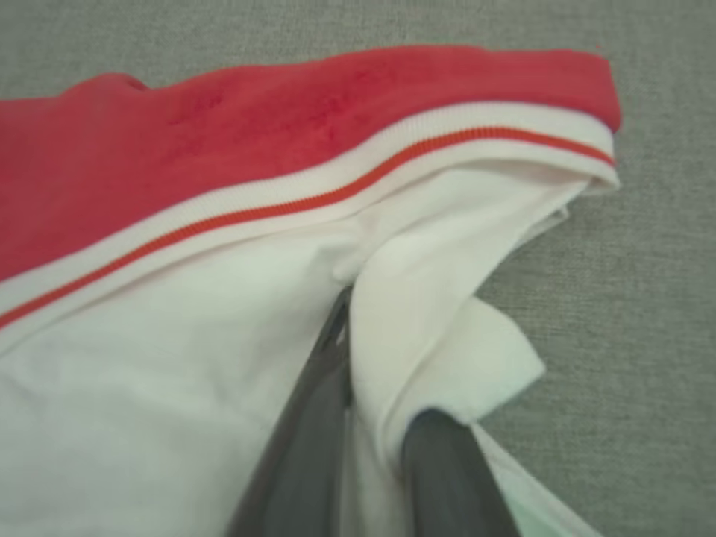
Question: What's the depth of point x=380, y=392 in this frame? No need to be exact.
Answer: About 70 millimeters

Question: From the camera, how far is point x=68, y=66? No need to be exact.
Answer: About 133 millimeters

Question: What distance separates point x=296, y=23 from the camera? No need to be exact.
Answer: About 130 millimeters

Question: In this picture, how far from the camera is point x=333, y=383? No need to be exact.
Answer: About 71 millimeters

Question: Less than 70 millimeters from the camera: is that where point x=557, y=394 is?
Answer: No

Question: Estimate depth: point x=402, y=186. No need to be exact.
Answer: About 90 millimeters

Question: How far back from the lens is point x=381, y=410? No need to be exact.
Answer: About 69 millimeters

